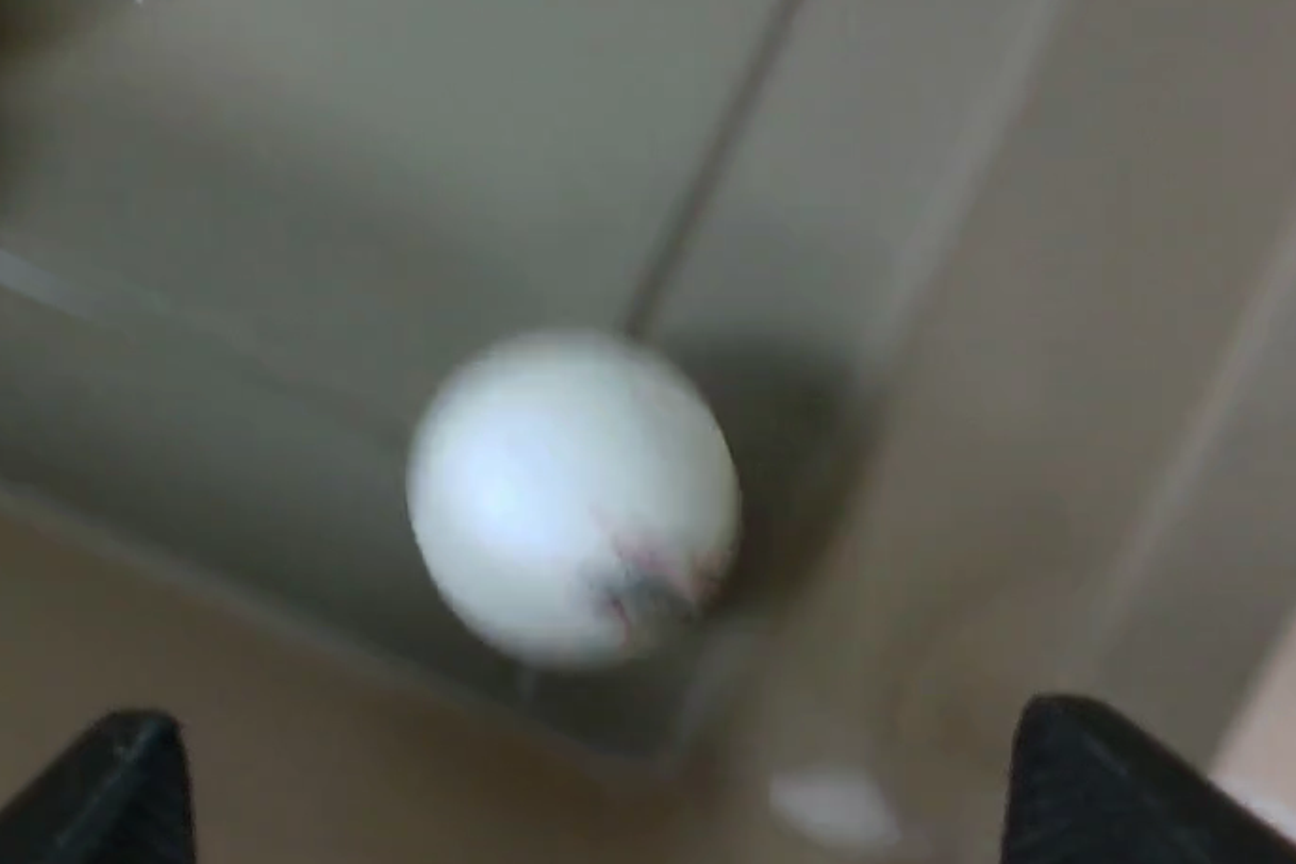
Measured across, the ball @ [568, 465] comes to 40 millimeters.
